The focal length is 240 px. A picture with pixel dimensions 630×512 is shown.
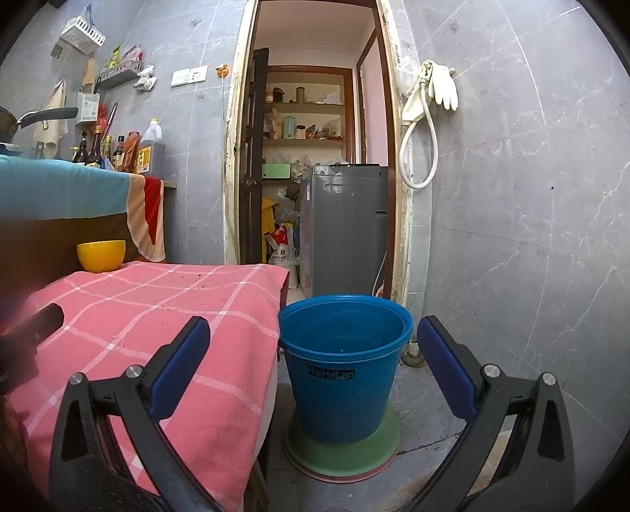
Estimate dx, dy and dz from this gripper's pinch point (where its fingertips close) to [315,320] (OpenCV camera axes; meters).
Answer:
(0.012, 0.130, 0.427)

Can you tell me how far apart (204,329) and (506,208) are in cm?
74.1

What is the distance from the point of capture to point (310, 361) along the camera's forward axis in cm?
33.7

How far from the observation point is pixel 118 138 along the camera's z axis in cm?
72.0

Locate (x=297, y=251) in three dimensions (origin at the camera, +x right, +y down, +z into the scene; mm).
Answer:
(-99, 11, 1883)

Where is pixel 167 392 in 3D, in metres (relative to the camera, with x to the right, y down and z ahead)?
(-0.048, 0.048, 0.061)

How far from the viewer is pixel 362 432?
1.309 feet

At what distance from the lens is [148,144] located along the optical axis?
2.156 feet

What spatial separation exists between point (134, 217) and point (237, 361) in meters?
0.629

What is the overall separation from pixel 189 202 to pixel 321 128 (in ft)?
5.549

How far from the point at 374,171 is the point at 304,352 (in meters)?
1.183

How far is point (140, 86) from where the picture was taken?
68.9 centimetres

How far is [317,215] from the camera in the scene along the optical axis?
1.279 m

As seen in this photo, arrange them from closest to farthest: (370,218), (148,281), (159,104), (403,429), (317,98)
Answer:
1. (148,281)
2. (403,429)
3. (159,104)
4. (370,218)
5. (317,98)

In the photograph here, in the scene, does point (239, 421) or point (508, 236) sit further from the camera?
point (508, 236)

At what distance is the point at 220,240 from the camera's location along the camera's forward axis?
2.959 feet

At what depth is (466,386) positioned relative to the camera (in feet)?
0.193

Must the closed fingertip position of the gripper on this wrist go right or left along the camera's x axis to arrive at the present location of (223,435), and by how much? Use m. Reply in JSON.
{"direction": "left", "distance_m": 0.070}

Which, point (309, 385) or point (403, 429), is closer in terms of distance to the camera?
point (309, 385)

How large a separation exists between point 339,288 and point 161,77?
1.468 metres

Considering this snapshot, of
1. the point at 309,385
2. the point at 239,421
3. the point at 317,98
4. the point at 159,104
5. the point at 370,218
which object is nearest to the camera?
the point at 239,421

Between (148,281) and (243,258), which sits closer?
(148,281)

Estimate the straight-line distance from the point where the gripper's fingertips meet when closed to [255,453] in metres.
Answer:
0.165

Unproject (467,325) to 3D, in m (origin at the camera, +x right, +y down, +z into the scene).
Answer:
(0.540, 0.261, 0.679)

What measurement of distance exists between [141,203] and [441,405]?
118.5 cm

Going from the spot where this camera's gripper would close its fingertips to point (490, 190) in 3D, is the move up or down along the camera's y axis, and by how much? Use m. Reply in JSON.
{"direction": "up", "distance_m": 0.219}

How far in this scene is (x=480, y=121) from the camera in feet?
1.817
